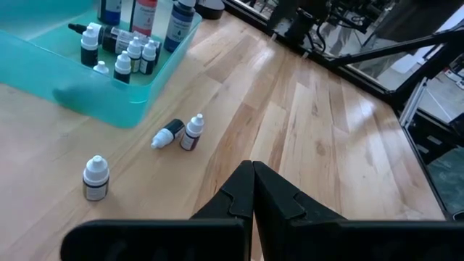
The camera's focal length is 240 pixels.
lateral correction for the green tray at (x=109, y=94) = Left.
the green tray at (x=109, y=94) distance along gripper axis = 0.136 metres.
